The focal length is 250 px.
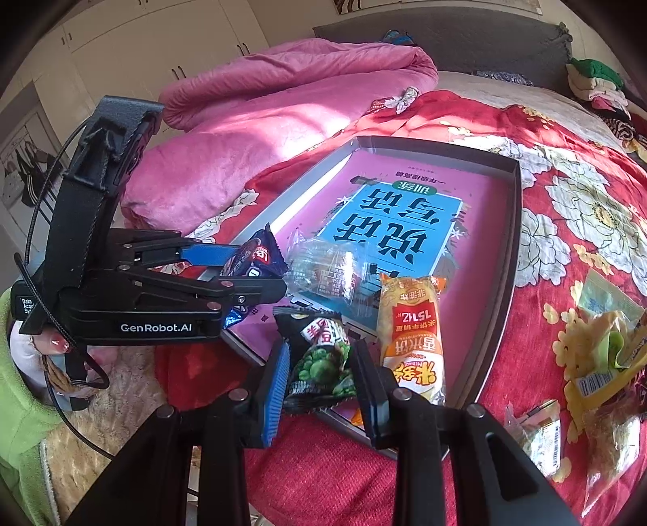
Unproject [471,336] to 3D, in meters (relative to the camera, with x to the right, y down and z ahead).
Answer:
(0.097, 0.035, 0.136)

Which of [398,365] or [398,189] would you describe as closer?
[398,365]

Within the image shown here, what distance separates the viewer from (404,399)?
0.240 feet

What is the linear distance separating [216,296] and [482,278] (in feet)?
0.587

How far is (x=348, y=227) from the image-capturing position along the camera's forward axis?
0.233 m

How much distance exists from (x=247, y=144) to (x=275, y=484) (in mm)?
422

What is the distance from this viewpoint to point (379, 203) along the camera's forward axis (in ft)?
0.795

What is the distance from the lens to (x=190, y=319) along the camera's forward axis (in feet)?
0.322

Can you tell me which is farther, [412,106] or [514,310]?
[412,106]

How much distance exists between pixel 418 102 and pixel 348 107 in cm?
18.6

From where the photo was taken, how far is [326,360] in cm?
12.7

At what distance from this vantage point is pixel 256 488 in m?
0.119

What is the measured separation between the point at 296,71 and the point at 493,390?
2.672 ft

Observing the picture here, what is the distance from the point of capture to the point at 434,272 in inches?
6.85

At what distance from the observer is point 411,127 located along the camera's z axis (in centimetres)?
35.0

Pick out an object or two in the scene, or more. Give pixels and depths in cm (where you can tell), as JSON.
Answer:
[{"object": "green sleeve", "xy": [25, 404]}, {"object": "tray", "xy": [514, 242], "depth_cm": 14.2}, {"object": "orange packet", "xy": [412, 335], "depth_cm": 12.5}, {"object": "Oreo packet", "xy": [258, 258], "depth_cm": 16.5}]

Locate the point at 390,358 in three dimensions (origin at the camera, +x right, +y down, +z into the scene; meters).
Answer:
(0.036, 0.039, 0.121)

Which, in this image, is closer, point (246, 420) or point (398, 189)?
point (246, 420)
